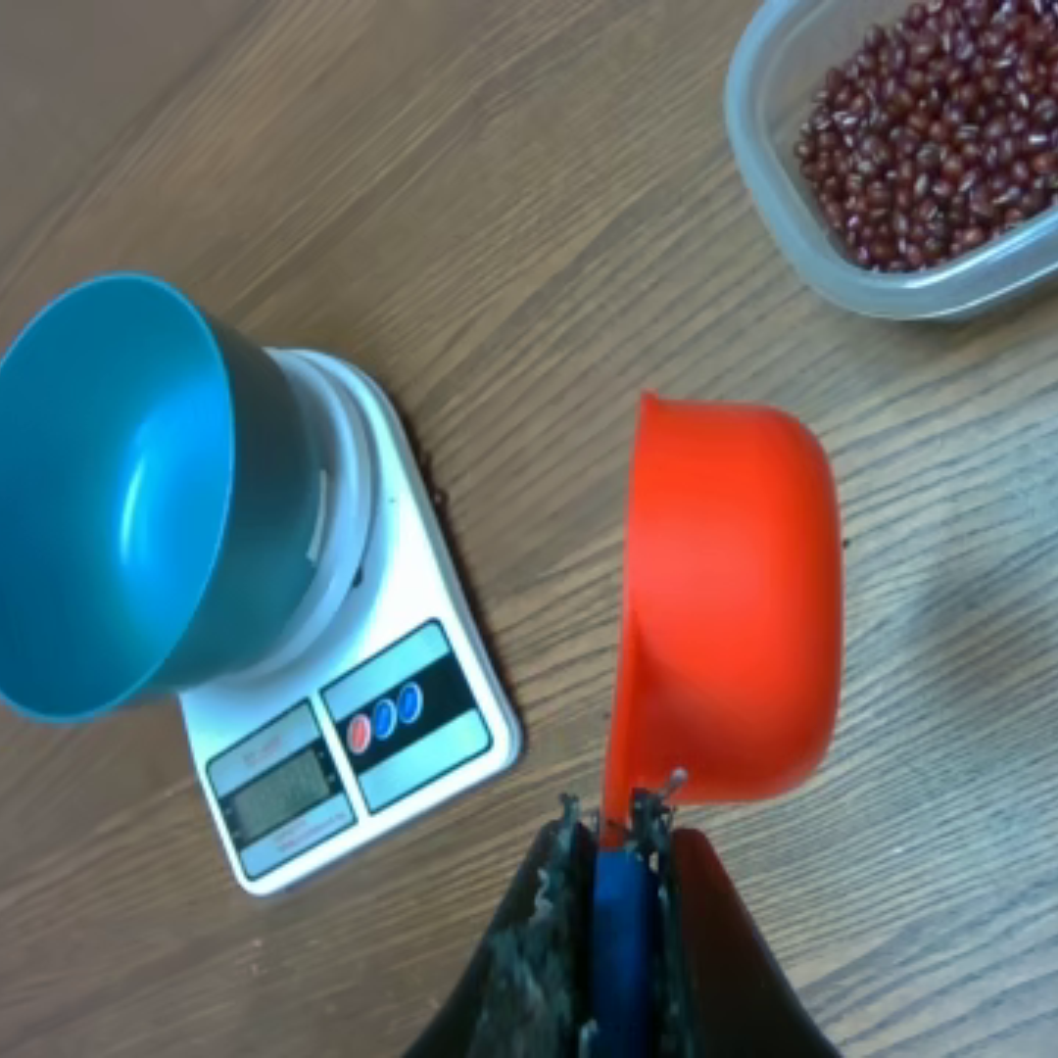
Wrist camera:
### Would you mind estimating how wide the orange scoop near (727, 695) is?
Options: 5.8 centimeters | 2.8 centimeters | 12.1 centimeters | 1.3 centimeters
2.8 centimeters

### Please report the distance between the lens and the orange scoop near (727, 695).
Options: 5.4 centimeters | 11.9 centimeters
11.9 centimeters

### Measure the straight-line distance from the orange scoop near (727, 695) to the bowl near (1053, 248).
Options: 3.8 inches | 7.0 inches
7.0 inches

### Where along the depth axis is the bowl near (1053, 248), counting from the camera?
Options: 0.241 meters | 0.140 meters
0.241 meters

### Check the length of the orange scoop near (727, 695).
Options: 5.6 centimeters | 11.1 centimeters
5.6 centimeters

